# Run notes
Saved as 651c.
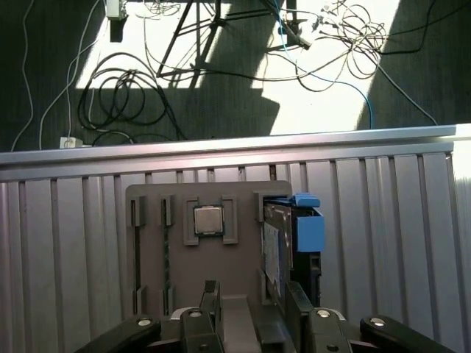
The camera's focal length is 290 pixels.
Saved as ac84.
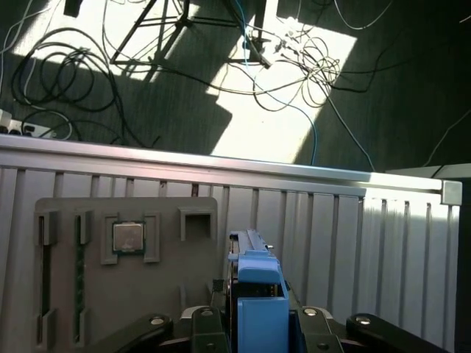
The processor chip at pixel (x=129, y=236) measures 3 centimeters across.
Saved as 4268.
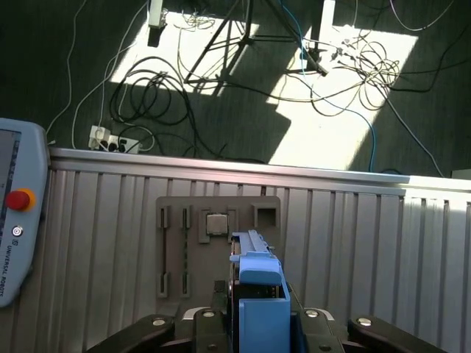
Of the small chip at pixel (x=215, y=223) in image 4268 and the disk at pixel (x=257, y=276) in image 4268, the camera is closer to the disk.
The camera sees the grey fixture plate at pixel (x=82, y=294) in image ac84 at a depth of 32 centimeters.
